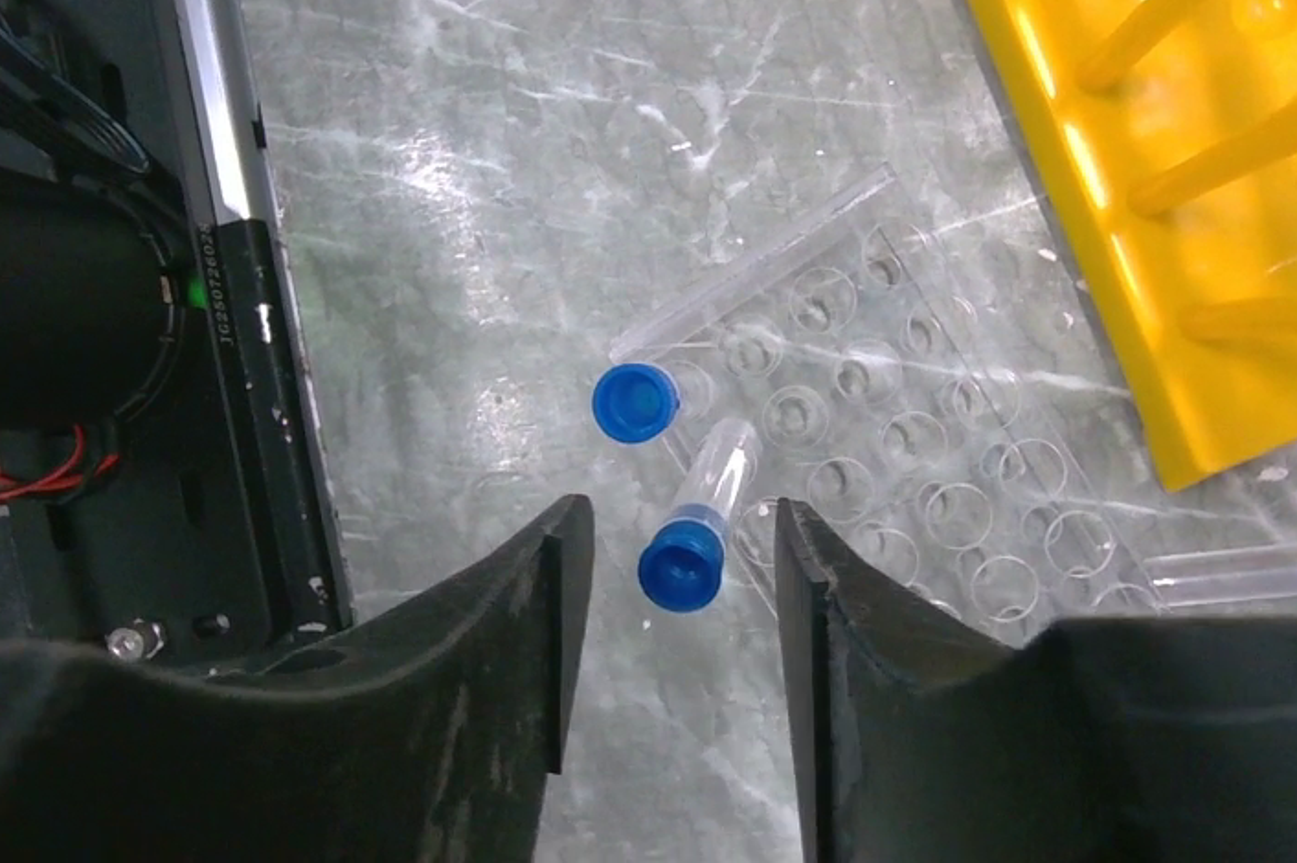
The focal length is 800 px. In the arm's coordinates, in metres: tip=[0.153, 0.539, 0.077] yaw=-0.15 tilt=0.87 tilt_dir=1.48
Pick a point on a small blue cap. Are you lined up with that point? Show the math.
Small blue cap: at (638, 393)
Going straight down, the gripper lands at: (683, 518)
Error right in the picture ~ -0.004 m
Error up in the picture ~ 0.022 m
Picture right, in the arm's axes = (cos(yaw), sin(yaw)) = (cos(-0.15), sin(-0.15)) = (0.989, -0.149)
Picture up, in the arm's axes = (-sin(yaw), cos(yaw)) = (0.149, 0.989)
Move = error right * picture right + error up * picture up = -0.004 * (0.989, -0.149) + 0.022 * (0.149, 0.989) = (-0.001, 0.022) m
Goal = tip + move = (0.153, 0.539) + (-0.001, 0.022) = (0.152, 0.561) m
Distance to move = sqrt((-0.001)**2 + 0.022**2) = 0.022 m
Lined up (within 0.02 m)? 0.022 >= 0.02, so no
